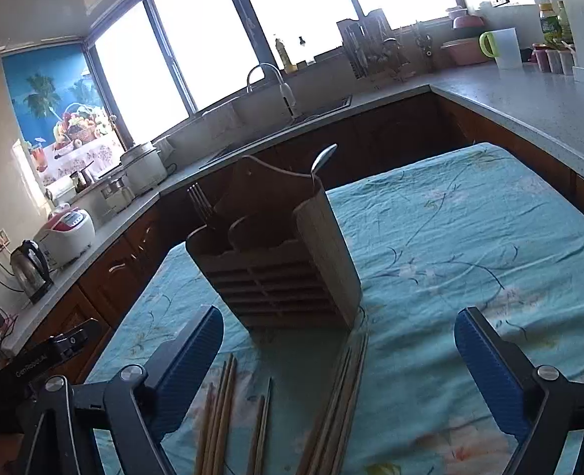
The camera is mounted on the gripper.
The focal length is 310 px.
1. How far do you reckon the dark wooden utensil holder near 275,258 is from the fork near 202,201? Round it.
I get 0.13 metres.
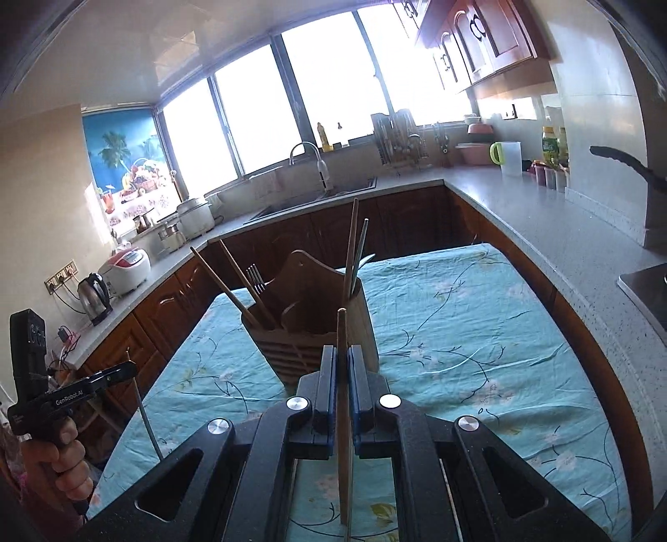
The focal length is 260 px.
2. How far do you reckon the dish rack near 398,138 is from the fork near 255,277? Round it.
I get 1.39 metres.
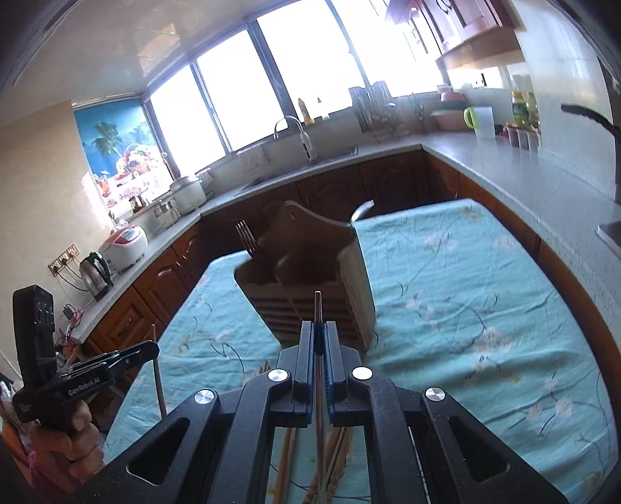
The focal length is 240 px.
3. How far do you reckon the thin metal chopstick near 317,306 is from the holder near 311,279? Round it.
I get 0.12 metres.
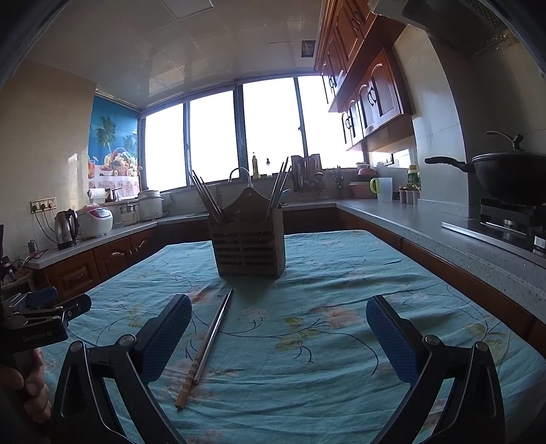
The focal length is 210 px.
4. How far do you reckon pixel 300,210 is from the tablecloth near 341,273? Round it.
I get 1.08 metres.
